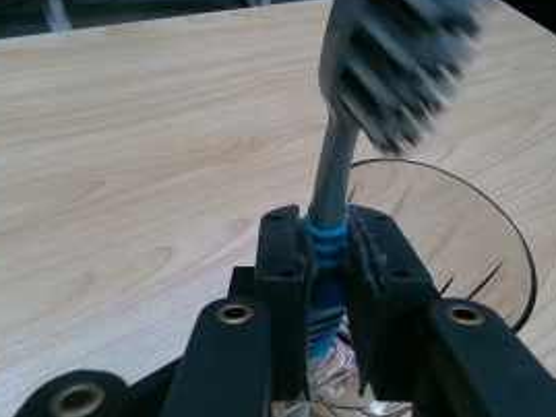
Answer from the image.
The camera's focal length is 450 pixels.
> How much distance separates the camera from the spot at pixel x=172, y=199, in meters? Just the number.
0.272
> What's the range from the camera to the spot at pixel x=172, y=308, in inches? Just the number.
8.9
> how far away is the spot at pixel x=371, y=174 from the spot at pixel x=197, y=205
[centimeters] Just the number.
13.1
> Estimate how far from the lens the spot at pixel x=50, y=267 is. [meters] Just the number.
0.230
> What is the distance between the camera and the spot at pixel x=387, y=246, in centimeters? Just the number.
8.9
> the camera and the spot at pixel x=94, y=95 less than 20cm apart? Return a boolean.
False
